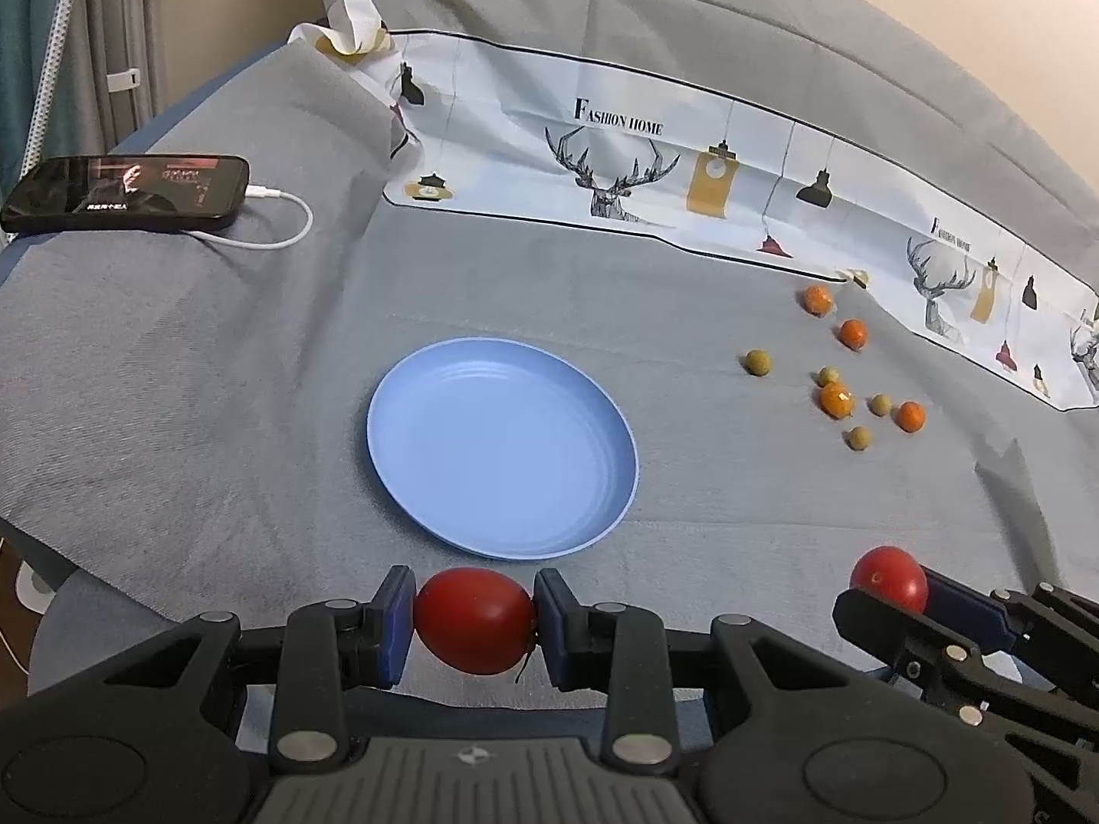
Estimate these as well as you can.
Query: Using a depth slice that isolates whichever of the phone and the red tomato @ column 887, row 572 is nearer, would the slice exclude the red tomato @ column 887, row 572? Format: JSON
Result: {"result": "no"}
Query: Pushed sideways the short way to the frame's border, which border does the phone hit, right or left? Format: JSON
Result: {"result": "left"}
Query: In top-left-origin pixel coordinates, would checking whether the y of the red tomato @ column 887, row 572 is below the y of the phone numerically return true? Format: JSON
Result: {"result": "no"}
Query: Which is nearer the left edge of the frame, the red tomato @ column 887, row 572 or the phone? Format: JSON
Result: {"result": "the phone"}
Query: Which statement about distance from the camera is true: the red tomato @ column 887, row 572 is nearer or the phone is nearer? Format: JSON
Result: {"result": "the red tomato is nearer"}
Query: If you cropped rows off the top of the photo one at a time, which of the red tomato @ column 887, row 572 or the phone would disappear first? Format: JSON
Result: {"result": "the phone"}
